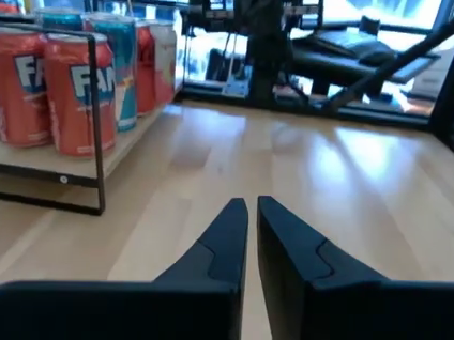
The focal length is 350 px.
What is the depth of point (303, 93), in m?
0.705
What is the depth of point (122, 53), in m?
0.387
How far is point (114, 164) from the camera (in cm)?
37.2
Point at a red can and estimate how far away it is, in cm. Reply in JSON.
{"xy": [147, 103], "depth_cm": 48.1}
